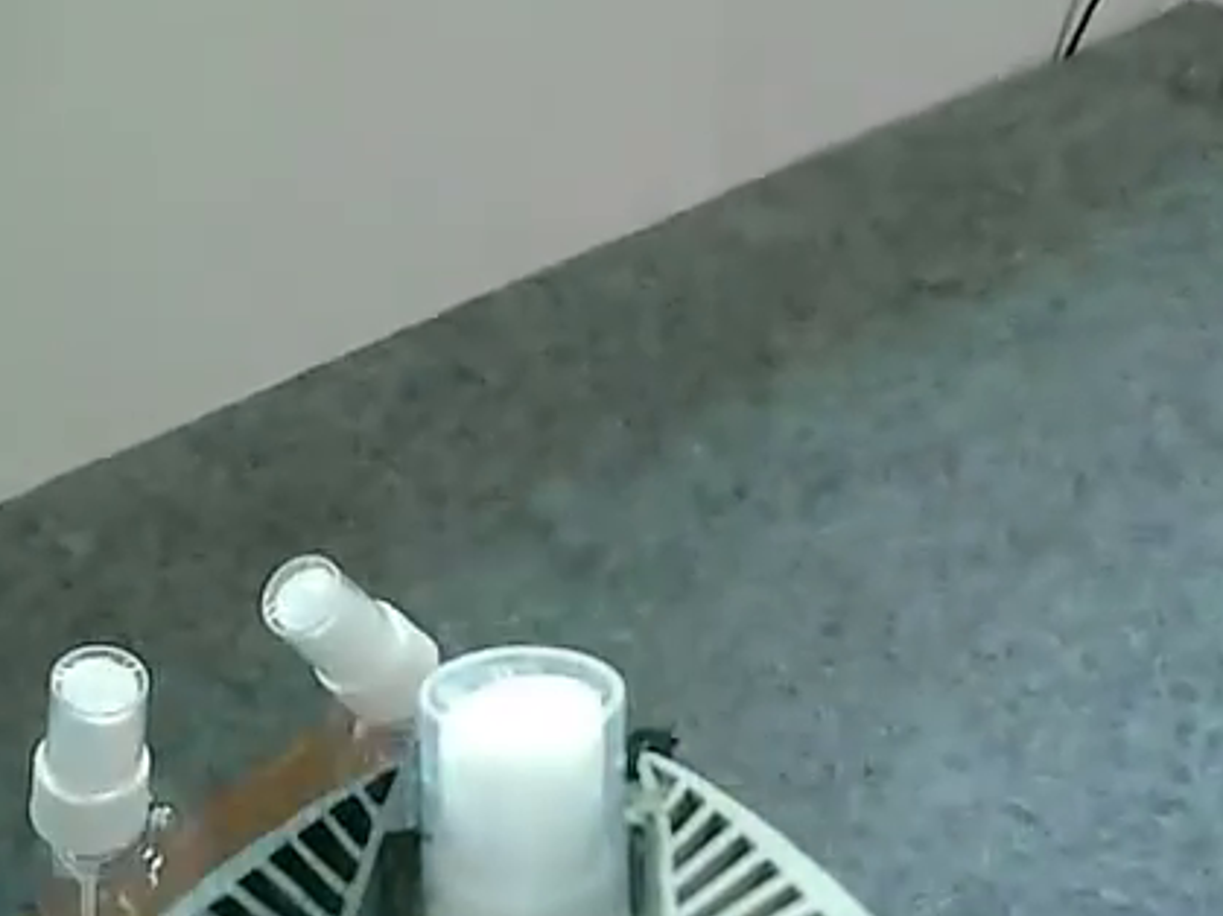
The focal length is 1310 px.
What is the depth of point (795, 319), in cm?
50.7
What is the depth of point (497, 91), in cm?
46.3
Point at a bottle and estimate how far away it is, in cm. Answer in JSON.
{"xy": [97, 818], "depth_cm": 25.3}
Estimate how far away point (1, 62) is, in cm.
36.9
